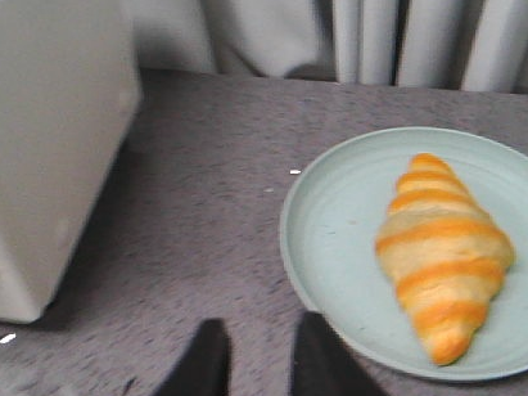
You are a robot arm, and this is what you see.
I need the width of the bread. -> 3.6 inches
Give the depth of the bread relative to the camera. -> 14.5 inches
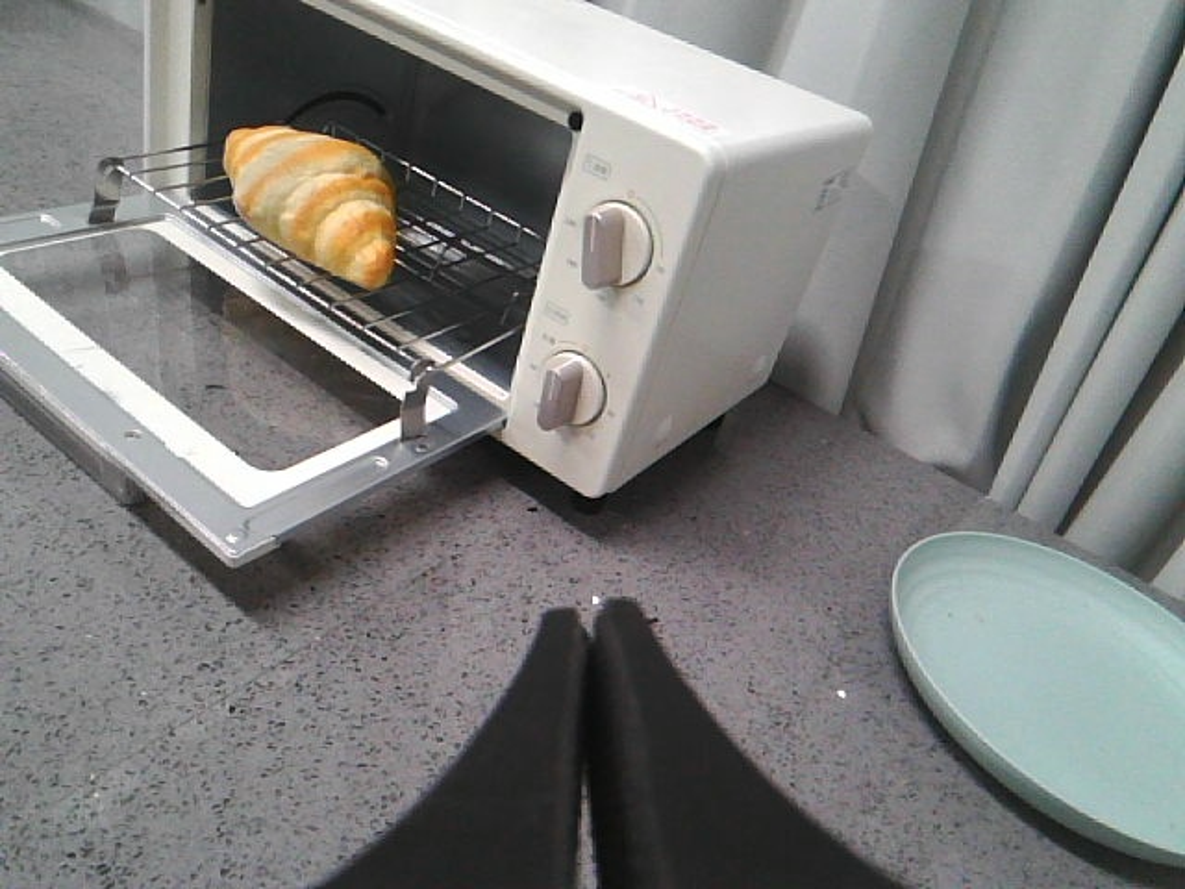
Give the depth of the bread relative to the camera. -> 18.1 inches
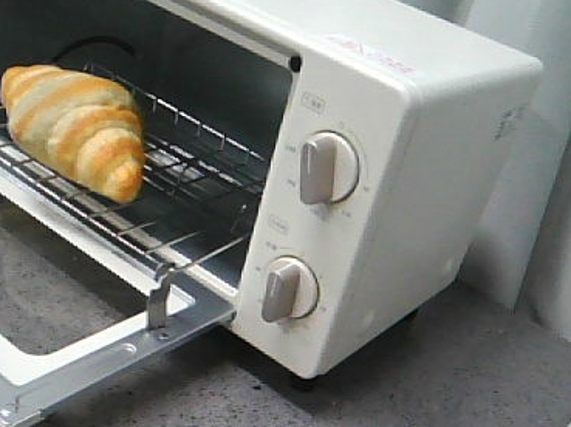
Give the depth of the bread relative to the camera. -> 18.1 inches
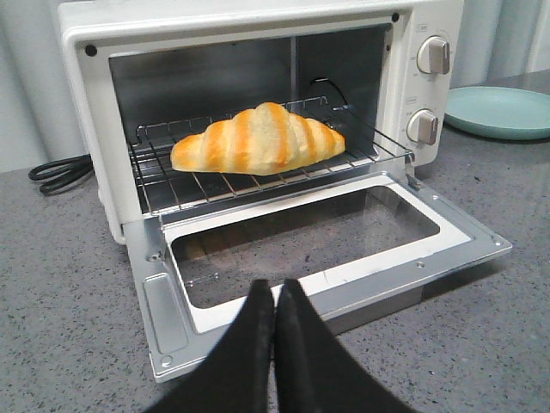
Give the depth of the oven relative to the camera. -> 17.0 inches
